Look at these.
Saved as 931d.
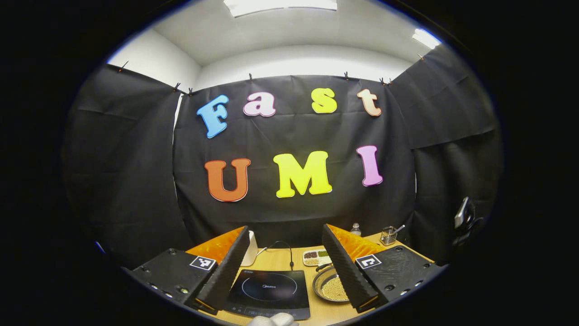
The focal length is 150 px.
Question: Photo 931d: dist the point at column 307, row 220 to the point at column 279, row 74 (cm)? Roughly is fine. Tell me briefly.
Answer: Around 127cm.

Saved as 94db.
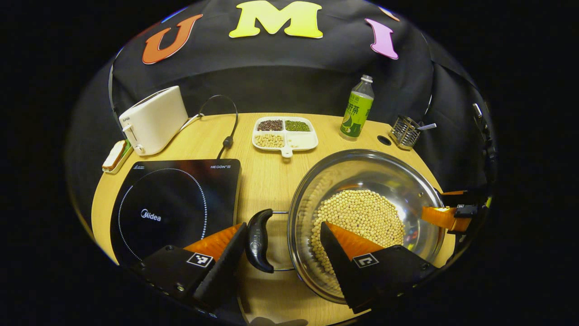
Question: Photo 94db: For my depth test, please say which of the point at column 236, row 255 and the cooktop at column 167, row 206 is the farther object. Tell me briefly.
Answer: The cooktop at column 167, row 206 is deeper.

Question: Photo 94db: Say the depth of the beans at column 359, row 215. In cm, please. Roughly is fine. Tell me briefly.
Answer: Estimated at 20cm.

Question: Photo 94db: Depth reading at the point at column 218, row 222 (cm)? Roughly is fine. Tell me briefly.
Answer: 14cm or so.

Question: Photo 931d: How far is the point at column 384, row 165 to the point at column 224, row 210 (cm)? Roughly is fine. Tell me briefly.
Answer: About 112cm.

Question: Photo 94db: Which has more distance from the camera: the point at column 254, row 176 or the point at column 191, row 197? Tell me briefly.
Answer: It's the point at column 254, row 176.

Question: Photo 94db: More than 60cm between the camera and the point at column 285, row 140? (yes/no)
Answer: no

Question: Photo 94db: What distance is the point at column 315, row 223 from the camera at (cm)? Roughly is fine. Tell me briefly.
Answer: About 19cm from the camera.

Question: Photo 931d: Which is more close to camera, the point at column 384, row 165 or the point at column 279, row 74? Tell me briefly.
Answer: The point at column 384, row 165 is in front.

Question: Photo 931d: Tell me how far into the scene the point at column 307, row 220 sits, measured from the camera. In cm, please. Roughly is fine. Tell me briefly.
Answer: I'd say 81cm.

